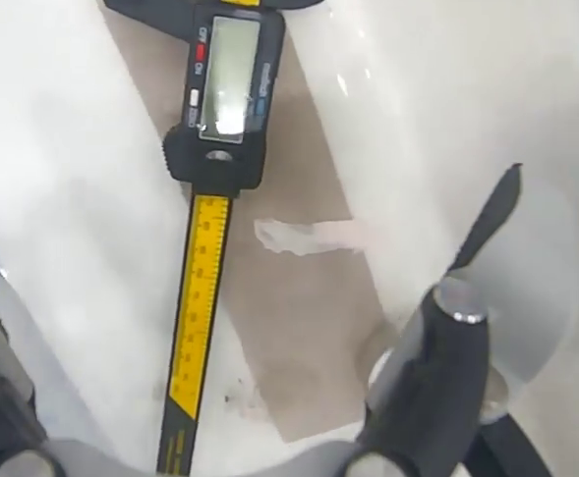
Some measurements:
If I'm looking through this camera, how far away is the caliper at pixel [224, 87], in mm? 147
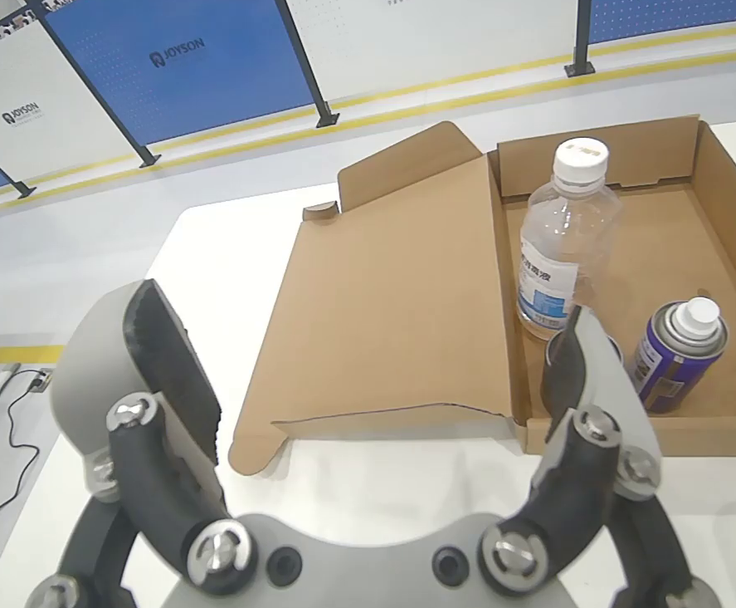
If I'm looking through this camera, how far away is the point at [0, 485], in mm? 1408
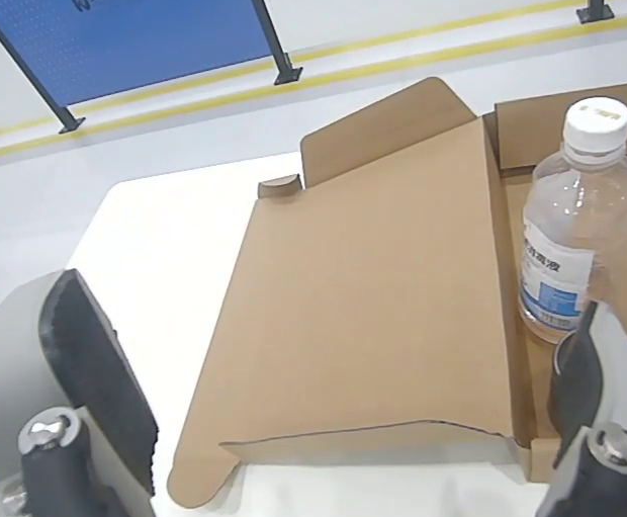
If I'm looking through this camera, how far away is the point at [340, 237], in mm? 454
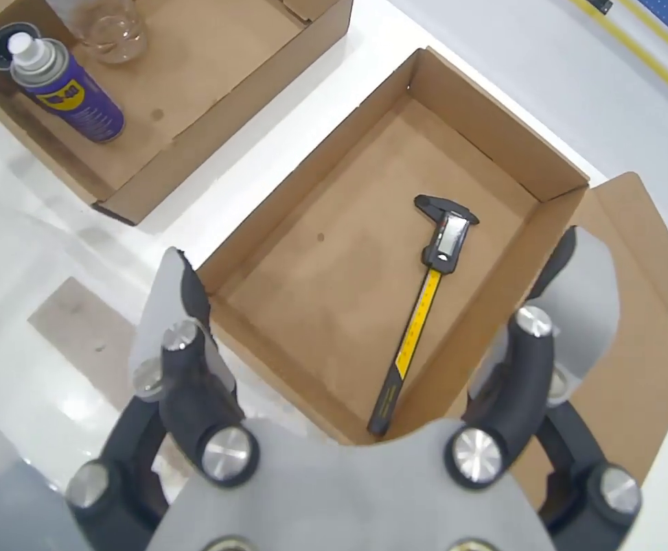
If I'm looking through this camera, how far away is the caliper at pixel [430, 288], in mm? 322
